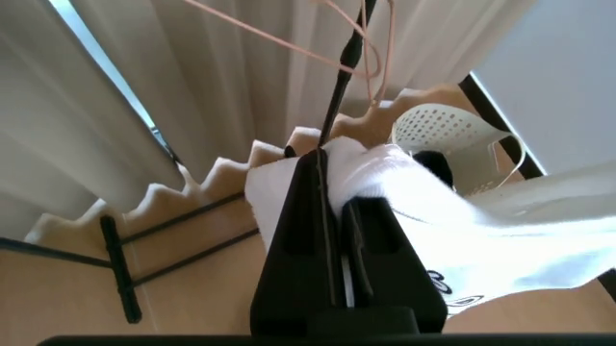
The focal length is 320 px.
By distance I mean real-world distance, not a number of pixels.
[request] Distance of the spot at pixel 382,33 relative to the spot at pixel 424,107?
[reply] Close to 33.3cm.
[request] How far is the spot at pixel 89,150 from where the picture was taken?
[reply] 84.2cm or so.
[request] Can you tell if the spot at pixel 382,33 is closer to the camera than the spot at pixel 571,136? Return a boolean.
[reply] True
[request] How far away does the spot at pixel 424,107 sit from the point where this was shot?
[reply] Maybe 116.5cm.
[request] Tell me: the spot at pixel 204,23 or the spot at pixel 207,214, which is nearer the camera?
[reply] The spot at pixel 204,23 is in front.
